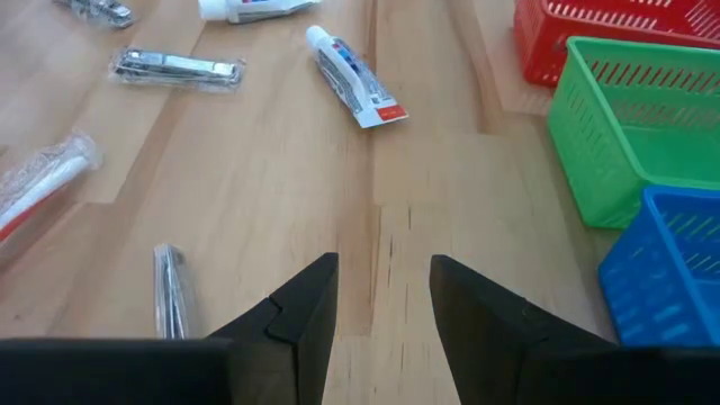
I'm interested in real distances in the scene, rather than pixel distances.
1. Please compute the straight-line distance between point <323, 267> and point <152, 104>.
~20.6 cm
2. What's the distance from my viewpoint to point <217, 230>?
~18.9 cm
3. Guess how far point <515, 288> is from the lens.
~18.5 cm
